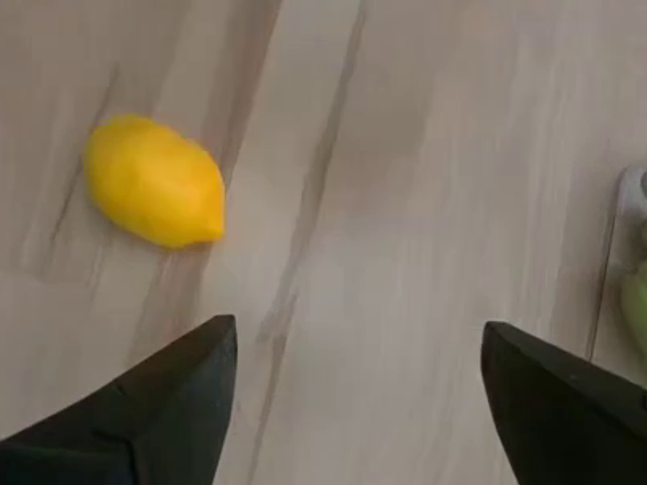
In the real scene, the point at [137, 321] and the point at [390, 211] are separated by 14.1 cm, point to point.
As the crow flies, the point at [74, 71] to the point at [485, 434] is 28.1 cm.
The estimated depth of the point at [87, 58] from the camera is 26.3 cm.
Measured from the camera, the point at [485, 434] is 27.0 cm away.
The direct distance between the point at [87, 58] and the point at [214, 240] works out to 11.3 cm.
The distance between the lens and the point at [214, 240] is 26.0 cm.
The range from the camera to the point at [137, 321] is 24.7 cm.
